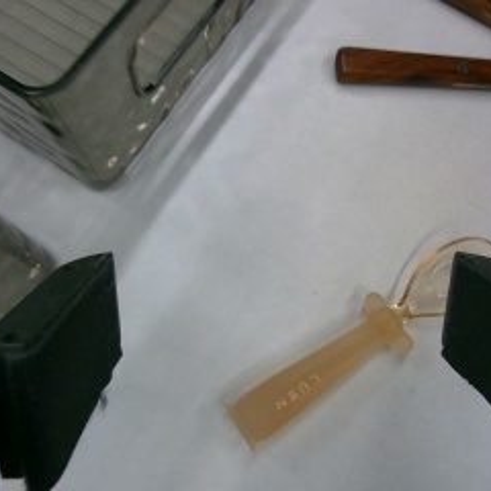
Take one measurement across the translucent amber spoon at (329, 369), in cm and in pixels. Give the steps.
Actual size ≈ 13.8 cm
Endpoints: (244, 438), (488, 242)
Apparent size = sqrt((488 - 244)^2 + (438 - 242)^2) = 313 px
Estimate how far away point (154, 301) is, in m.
0.187
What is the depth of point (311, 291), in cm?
19.2
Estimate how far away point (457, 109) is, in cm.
21.8
